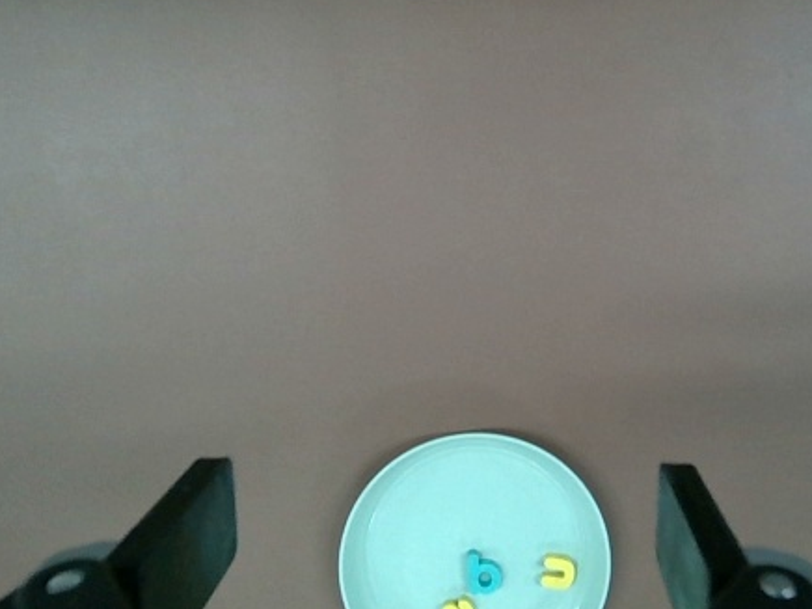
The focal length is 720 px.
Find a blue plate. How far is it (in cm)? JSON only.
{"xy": [464, 535], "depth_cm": 54.3}
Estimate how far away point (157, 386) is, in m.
0.535
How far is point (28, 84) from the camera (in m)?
0.525
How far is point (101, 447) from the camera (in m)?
0.536
